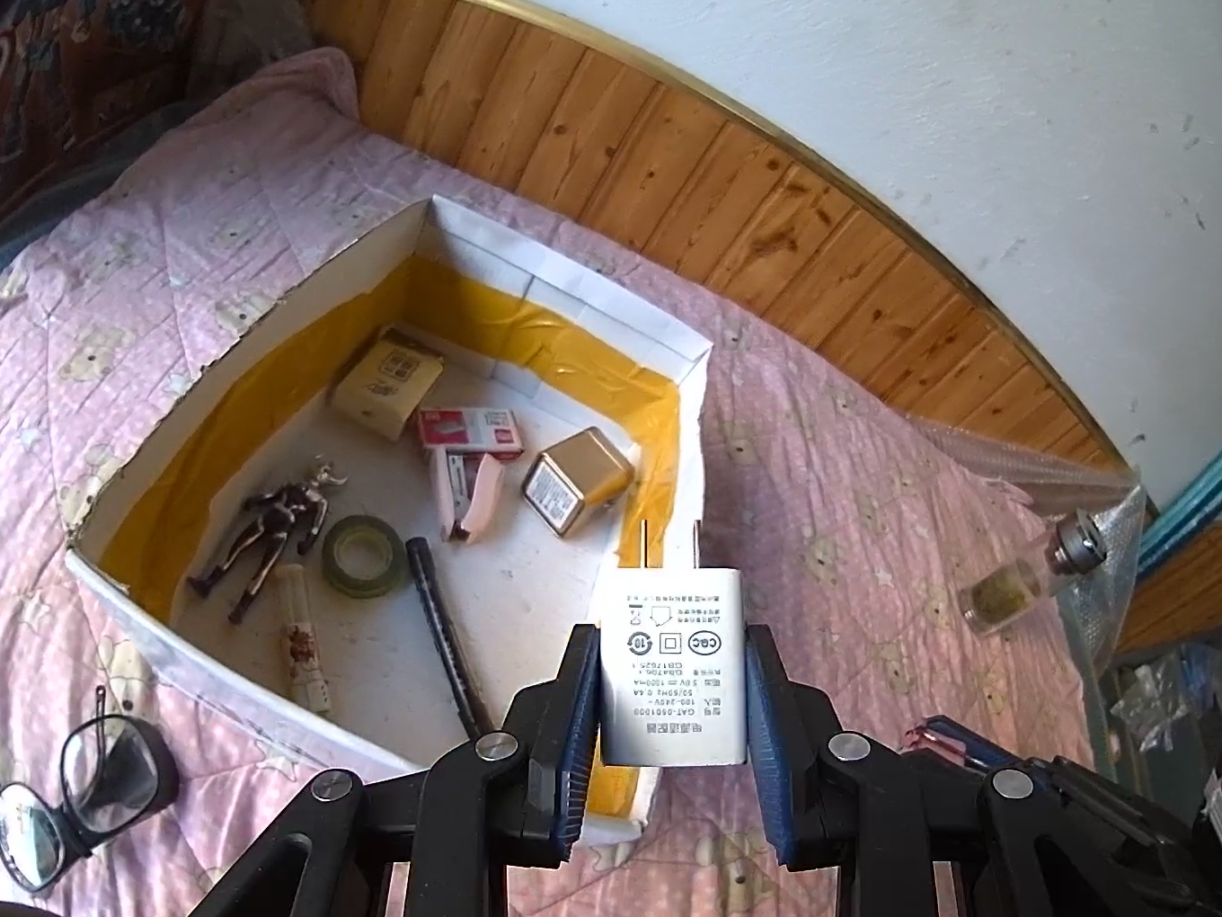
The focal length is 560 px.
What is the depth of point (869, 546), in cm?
54.4
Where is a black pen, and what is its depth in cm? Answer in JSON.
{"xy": [446, 630], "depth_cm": 27.1}
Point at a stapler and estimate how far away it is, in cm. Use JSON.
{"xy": [468, 495], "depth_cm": 31.7}
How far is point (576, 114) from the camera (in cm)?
52.8
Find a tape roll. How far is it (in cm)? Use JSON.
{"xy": [365, 556], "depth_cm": 27.8}
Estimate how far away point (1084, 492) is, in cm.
82.0
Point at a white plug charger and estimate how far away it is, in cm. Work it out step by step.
Position in the image: (675, 666)
Edges: (601, 645), (743, 645)
Size in pixels = 743 − 601 = 142 px
Actual size ≈ 2.9 cm
Depth = focal length × actual size ÷ size in pixels = 560 × 2.9 ÷ 142 = 11.4 cm
